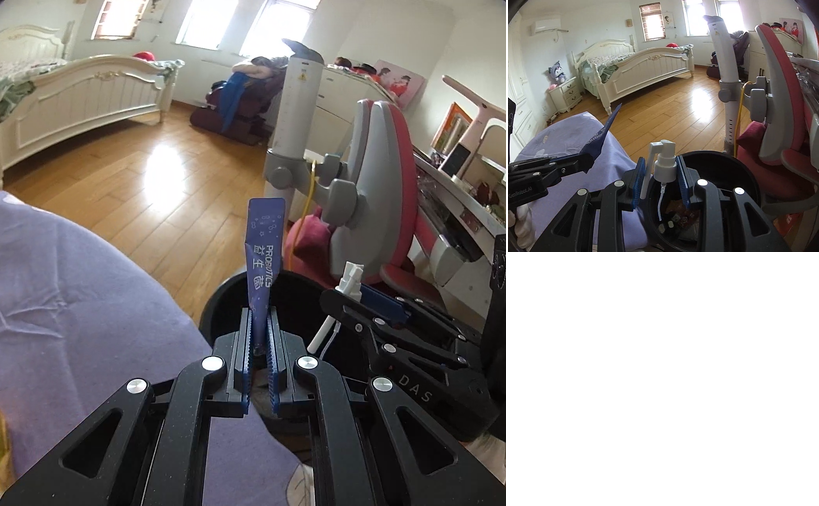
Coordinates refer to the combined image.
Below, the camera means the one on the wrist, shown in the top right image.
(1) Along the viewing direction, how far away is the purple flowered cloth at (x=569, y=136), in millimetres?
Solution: 269 millimetres
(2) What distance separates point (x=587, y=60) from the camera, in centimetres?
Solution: 231.8 centimetres
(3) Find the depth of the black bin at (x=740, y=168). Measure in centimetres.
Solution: 26.5 centimetres
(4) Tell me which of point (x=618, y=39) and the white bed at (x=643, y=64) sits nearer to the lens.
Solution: the white bed at (x=643, y=64)
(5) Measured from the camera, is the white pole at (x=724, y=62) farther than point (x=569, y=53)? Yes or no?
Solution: no
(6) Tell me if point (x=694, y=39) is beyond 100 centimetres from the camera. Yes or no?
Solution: yes
